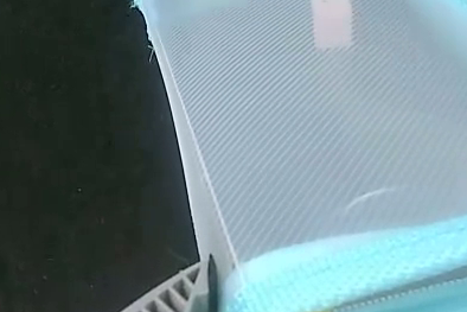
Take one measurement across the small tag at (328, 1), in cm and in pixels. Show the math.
Real size ≈ 1.8 cm
Opposite edges: (312, 3), (350, 0)
Apparent size = √((350 − 312)² + (3 − 0)²) = 38 px
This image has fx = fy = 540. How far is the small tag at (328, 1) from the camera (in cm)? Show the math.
Depth = focal length × real size ÷ apparent size = 540 × 1.8 ÷ 38 = 25.6 cm
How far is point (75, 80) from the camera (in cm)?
27.7
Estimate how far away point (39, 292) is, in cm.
27.1
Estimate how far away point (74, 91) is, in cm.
27.7
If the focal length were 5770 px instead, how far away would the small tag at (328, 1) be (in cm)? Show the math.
Depth = focal length × real size ÷ apparent size = 5770 × 1.8 ÷ 38 = 273.3 cm
